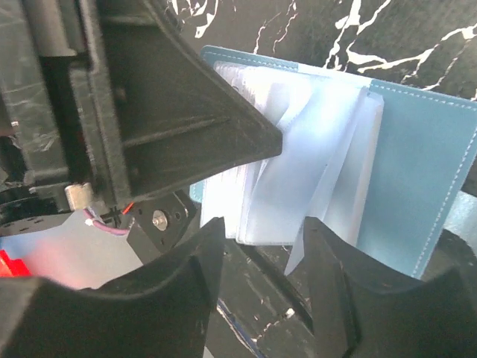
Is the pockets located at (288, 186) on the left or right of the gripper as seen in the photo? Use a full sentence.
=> Relative to the end effector, the pockets located at (288, 186) falls on the right.
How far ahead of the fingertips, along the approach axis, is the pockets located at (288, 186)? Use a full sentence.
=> Along the tool axis, the pockets located at (288, 186) sits beyond the tool tip by 2.9 centimetres.
